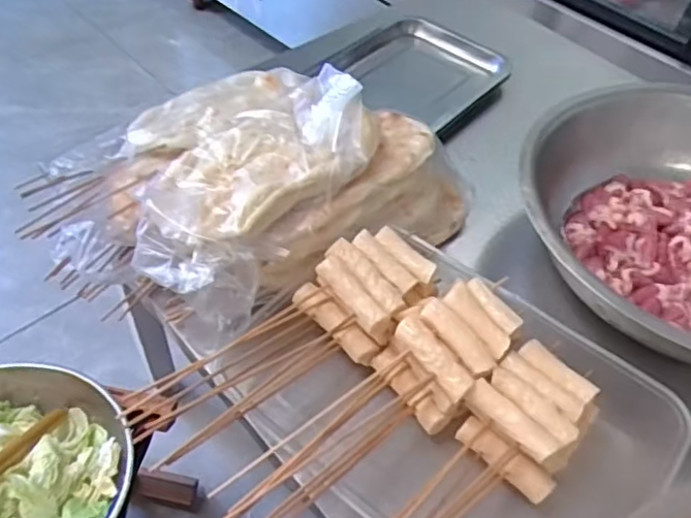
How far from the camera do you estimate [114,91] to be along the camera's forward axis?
5.250 ft

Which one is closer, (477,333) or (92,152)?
(477,333)

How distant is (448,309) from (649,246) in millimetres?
274

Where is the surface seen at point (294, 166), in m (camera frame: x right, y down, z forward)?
(-0.044, -0.080, 0.558)

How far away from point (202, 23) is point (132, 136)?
1.364m

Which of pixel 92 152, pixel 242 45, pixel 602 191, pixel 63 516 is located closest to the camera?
pixel 92 152

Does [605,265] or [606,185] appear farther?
[606,185]

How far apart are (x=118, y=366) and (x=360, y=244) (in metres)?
0.774

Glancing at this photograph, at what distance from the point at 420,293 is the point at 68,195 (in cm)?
33.4

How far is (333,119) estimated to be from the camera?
1.873ft

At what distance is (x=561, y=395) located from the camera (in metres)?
0.490

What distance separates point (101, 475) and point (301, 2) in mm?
1130

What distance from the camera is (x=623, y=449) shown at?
53.1cm

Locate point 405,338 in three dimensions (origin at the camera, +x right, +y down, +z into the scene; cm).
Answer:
(4.5, 6.1, 49.2)

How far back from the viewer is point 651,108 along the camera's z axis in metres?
0.723

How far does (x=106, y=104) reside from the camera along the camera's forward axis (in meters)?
1.581

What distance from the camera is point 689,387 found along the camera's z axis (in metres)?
0.561

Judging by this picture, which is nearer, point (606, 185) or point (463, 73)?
point (606, 185)

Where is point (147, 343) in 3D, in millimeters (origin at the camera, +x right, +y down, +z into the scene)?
(-297, 126, 947)

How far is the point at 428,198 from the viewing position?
65.3 centimetres

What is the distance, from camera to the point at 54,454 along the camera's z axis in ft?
2.211

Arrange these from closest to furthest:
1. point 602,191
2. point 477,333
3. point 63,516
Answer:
point 477,333
point 63,516
point 602,191

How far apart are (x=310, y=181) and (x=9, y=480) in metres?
0.450
